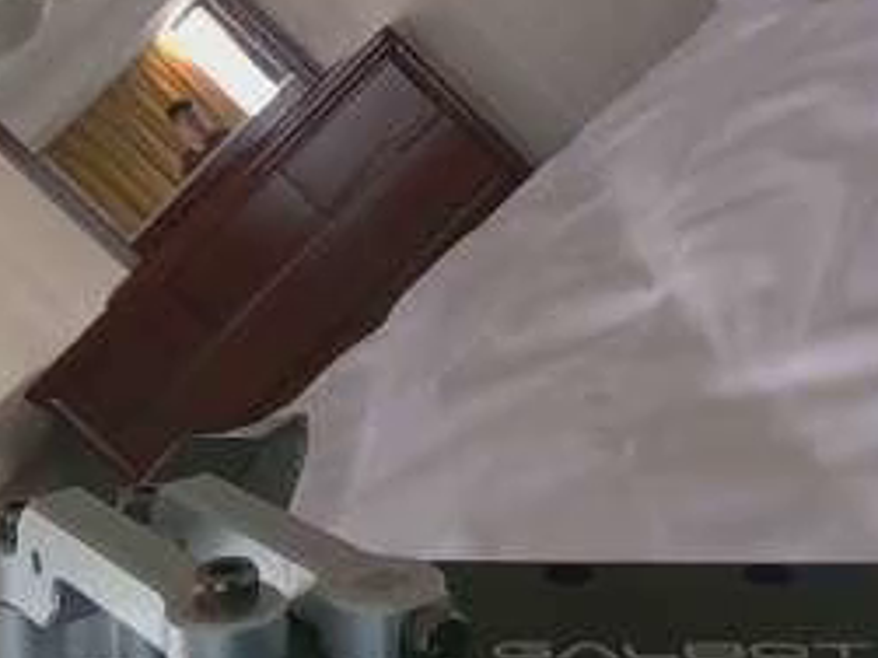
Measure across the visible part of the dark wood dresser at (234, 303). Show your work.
True size ~ 114.6 cm
Edges: (94, 444), (451, 87)
Size in the image = sqrt((451 - 94)**2 + (444 - 87)**2) = 505 px
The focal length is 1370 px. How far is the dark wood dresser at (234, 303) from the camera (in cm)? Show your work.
Distance = focal length * true size / size in the image = 1370 * 114.6 / 505 = 310.9 cm
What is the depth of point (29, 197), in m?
3.473
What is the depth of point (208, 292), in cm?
308.5
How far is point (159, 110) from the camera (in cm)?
345.0
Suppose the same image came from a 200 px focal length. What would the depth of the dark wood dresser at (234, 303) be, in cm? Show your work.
Distance = focal length * true size / size in the image = 200 * 114.6 / 505 = 45.4 cm
